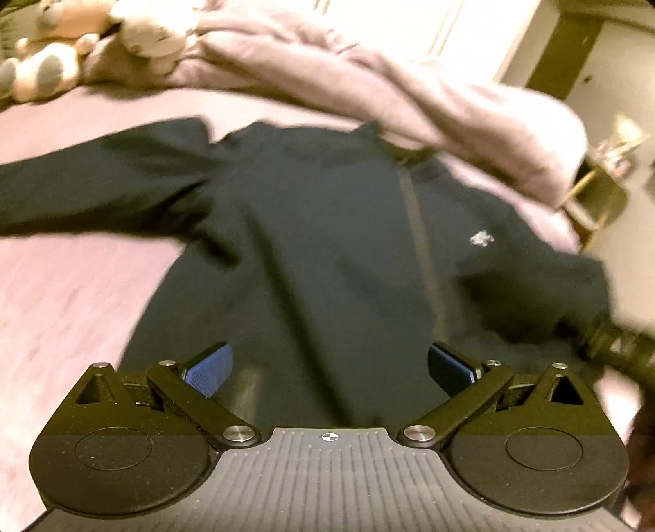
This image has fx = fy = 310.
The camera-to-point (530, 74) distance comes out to 246.1 cm.
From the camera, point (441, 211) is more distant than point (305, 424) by 23.3 cm.
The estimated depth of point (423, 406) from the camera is 19.5 cm.
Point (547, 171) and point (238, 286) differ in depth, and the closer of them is point (238, 286).
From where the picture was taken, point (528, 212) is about 55.1 cm away.
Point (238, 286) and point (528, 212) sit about 61.5 cm from each other.
